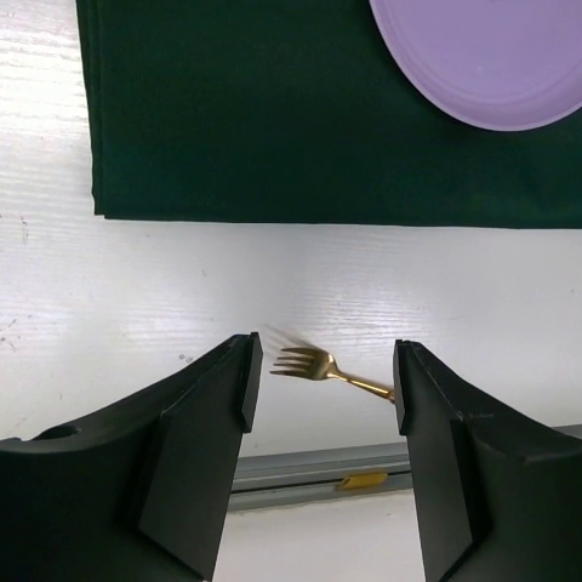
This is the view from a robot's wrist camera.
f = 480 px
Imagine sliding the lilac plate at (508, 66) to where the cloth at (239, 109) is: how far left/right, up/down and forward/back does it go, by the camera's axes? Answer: Left: 16.2 cm / down: 4.3 cm / back: 3.9 cm.
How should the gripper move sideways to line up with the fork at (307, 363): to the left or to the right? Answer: Left.
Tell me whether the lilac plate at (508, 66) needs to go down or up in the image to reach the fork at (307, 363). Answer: Down.
